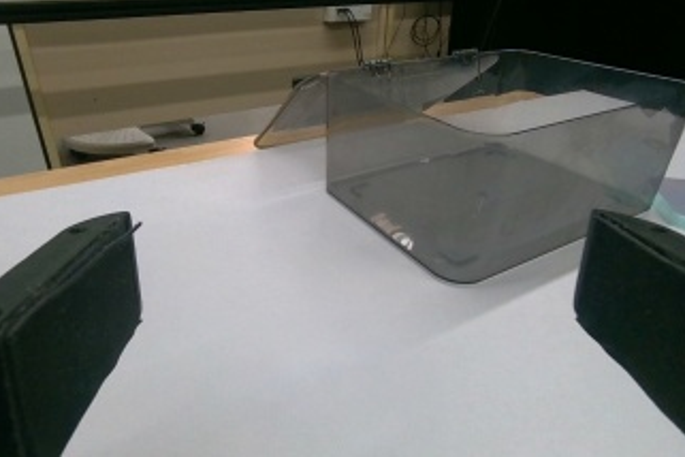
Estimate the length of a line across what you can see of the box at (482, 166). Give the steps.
True size ~ 25.5 cm
Edges: (327, 166), (666, 166)
Size in the image = 666 - 327 = 339 px
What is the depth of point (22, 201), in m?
0.375
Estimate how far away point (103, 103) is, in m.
1.349
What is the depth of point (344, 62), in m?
1.655
